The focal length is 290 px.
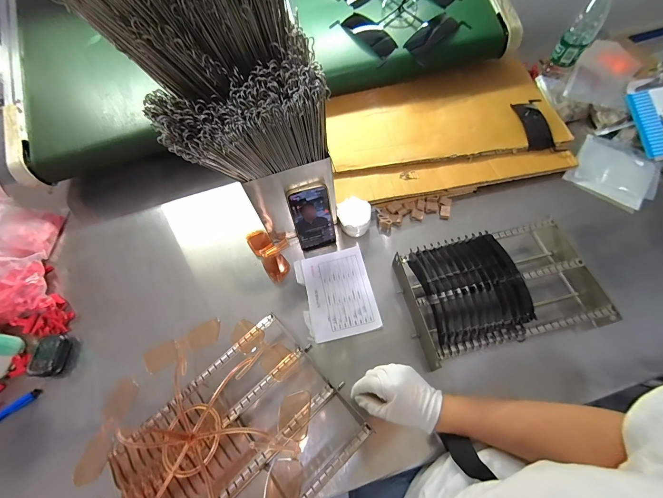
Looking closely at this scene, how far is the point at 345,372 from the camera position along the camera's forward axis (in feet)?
3.58

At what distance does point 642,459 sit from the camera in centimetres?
26.9

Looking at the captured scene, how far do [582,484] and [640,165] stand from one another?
73.7cm

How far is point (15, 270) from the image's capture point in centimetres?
60.2

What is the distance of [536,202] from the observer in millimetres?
672

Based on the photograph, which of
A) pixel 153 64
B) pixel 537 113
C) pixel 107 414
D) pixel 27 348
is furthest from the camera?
pixel 537 113

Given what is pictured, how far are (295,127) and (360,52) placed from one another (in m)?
0.46

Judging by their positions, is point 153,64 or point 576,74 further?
point 576,74

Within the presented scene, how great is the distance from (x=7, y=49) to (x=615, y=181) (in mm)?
1494

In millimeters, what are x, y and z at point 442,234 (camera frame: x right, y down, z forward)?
(242, -33, 631)

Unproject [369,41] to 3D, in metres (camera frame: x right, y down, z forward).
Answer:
(0.101, -0.546, 0.763)

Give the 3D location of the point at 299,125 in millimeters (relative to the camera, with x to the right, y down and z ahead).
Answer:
(-43, -166, 392)

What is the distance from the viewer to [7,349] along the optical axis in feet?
1.74

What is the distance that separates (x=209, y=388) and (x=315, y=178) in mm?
399

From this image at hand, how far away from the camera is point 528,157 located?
26.13 inches

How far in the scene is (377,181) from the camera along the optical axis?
2.137 ft

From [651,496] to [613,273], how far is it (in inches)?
25.42

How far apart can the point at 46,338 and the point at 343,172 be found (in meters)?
0.69

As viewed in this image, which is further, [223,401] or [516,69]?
[516,69]

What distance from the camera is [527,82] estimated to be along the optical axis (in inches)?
30.02

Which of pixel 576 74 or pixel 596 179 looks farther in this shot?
pixel 576 74

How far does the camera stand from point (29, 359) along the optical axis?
1.781 feet

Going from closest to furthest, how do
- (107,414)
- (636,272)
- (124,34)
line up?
1. (124,34)
2. (107,414)
3. (636,272)
